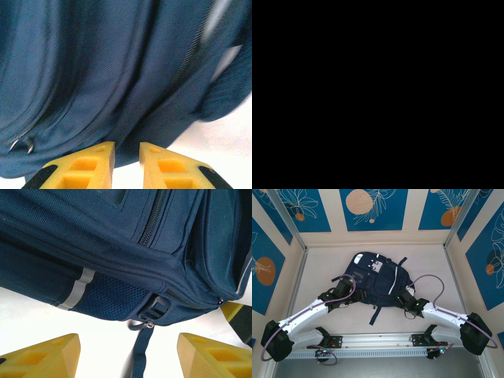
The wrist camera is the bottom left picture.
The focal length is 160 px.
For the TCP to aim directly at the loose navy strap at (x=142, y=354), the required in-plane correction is 22 mm to the right and 132 mm down.
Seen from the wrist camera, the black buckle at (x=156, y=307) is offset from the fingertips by 33 mm to the right.
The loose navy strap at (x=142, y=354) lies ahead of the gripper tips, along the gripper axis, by 100 mm.
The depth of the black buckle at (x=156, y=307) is 177 mm.
